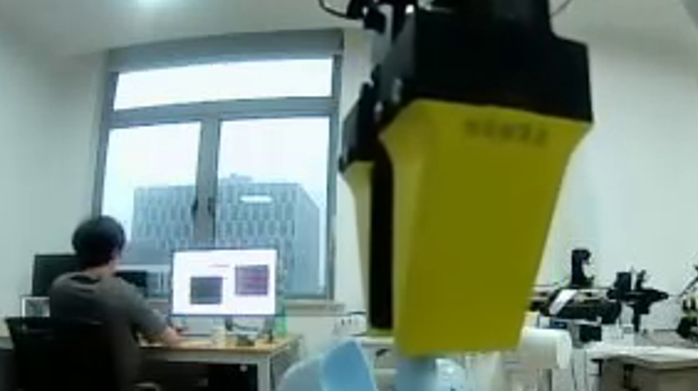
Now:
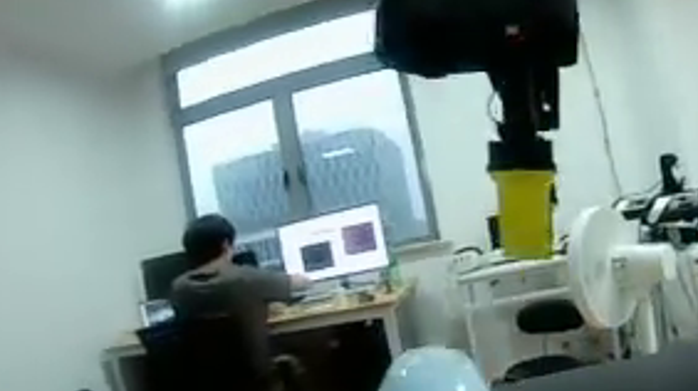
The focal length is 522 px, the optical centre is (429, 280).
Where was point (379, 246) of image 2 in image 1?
[270, 293]
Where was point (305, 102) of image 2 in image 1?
[233, 135]
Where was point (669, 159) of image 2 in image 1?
[582, 254]
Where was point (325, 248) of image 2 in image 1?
[215, 283]
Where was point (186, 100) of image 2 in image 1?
[121, 103]
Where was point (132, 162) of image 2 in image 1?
[51, 153]
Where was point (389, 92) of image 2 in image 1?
[317, 143]
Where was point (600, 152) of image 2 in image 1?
hidden
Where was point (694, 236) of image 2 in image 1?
[594, 334]
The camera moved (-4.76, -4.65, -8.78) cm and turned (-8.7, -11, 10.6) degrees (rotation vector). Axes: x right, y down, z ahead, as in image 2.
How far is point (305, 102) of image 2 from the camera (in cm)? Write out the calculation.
Same point in image 1: (233, 135)
Lens distortion: too large to triangulate
Estimated depth ≈ 311.1 cm
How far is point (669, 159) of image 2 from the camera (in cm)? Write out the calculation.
Same point in image 1: (582, 254)
Lens distortion: too large to triangulate
Estimated depth ≈ 192.5 cm
